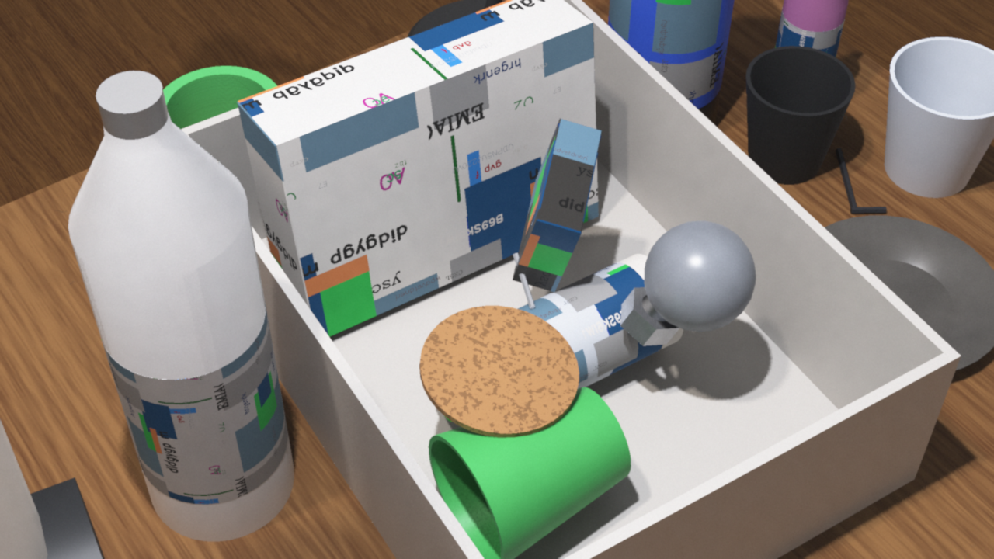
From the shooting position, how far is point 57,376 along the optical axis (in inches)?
37.29

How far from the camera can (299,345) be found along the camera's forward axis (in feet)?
2.81

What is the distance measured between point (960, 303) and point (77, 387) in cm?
59.1

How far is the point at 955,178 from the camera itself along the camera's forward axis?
3.429 feet

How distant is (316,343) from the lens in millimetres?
818

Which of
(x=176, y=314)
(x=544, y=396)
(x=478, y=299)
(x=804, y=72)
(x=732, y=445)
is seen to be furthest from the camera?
(x=804, y=72)

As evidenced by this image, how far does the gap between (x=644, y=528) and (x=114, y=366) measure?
0.947 ft

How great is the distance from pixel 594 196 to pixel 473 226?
9.9 centimetres

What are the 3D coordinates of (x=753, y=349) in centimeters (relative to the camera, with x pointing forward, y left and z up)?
(96.0, -17.0, -4.7)

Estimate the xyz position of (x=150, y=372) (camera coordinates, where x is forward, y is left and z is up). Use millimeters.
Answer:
(746, 178, -48)

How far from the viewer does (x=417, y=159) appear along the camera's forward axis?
0.91 meters

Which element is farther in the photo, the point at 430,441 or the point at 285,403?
the point at 285,403

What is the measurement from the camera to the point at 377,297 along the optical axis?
961 mm

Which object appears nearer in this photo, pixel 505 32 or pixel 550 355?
pixel 550 355

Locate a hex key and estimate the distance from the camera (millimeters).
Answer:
(850,192), 1059 millimeters

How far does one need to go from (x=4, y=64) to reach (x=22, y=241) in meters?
1.27

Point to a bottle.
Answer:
(182,317)

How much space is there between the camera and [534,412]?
822 millimetres

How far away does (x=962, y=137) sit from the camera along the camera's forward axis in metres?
1.00
